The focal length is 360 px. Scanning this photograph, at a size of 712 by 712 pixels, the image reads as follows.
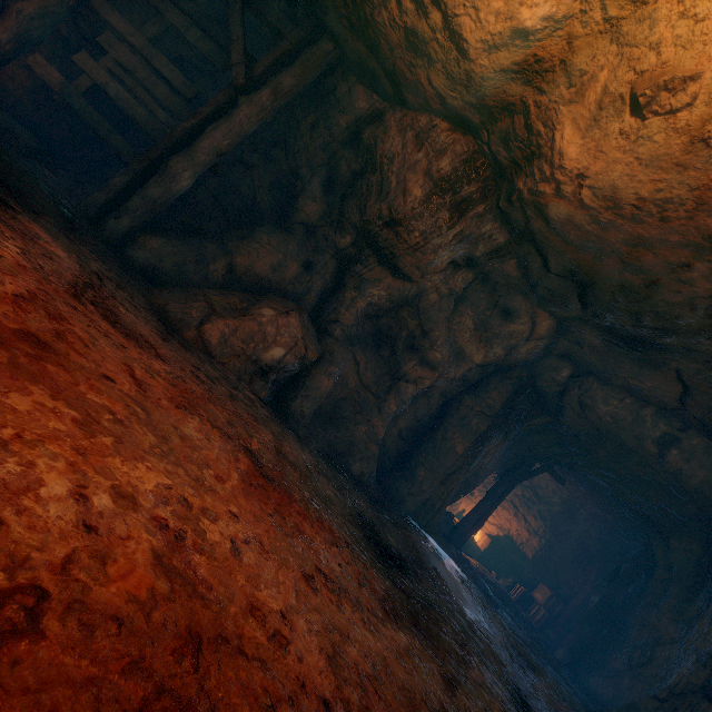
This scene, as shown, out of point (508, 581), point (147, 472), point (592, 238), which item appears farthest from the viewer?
point (508, 581)

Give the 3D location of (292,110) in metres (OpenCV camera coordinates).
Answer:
(-1.18, -4.54, 6.59)

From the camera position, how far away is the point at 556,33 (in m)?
3.46

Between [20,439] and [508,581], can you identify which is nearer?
[20,439]

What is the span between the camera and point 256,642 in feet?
4.22

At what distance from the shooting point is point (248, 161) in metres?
6.91

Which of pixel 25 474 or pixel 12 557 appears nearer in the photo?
pixel 12 557

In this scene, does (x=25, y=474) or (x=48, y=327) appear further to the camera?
(x=48, y=327)

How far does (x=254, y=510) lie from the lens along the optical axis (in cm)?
210

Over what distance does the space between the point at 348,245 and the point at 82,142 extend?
556 cm

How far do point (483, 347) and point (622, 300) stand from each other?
10.0 feet

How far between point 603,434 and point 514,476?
14.6 feet

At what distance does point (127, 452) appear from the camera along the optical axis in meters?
1.57

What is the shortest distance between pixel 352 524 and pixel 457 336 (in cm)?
495

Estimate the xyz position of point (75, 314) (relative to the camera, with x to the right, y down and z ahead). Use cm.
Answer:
(-173, -26, 220)

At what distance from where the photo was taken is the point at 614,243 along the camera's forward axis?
170 inches

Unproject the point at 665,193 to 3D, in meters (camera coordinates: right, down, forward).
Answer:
(3.03, -1.59, 3.48)

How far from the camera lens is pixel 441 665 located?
7.79 ft

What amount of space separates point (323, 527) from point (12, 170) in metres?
4.65

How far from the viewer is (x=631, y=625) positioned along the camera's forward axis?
10195 mm

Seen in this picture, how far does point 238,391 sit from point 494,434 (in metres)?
7.03

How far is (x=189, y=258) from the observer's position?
5383 mm

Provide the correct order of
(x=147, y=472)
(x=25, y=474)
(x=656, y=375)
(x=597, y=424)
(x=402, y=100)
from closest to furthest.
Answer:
(x=25, y=474) < (x=147, y=472) < (x=402, y=100) < (x=656, y=375) < (x=597, y=424)
